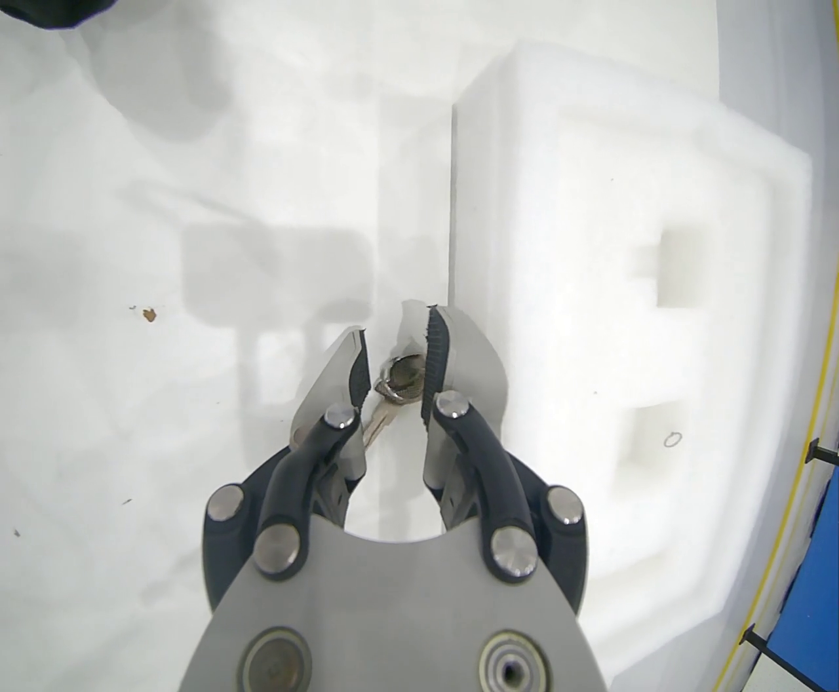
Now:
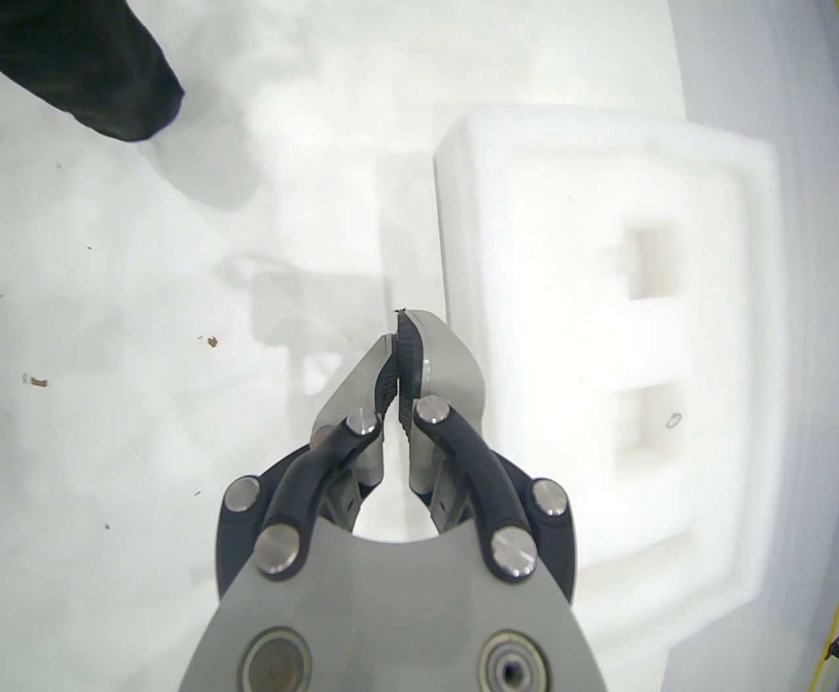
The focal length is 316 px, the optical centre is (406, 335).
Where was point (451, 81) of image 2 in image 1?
[482, 19]
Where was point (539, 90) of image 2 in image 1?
[580, 52]
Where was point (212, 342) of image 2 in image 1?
[149, 314]
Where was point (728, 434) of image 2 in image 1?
[719, 455]
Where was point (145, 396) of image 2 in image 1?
[57, 378]
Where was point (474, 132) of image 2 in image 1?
[518, 79]
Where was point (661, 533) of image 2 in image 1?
[642, 550]
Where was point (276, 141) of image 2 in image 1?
[254, 56]
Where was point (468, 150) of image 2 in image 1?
[508, 100]
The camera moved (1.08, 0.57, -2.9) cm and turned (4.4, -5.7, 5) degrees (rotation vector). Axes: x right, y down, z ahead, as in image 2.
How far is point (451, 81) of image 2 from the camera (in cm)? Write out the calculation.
In image 1: (482, 19)
Lens distortion: too large to triangulate
Estimated depth ≈ 16.5 cm
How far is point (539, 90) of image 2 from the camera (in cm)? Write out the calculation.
In image 1: (580, 52)
Lens distortion: too large to triangulate
Estimated depth ≈ 17.4 cm
